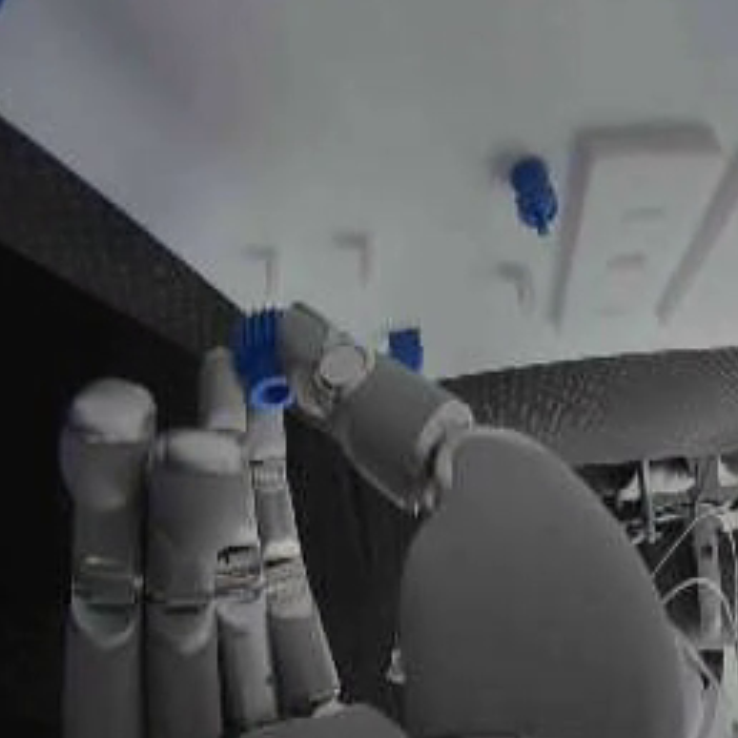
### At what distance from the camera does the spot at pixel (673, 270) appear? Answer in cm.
About 15.7cm.

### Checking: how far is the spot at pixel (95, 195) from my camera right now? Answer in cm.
About 12.8cm.

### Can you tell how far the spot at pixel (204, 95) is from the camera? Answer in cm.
About 10.1cm.

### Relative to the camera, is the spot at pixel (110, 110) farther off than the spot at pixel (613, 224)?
No.

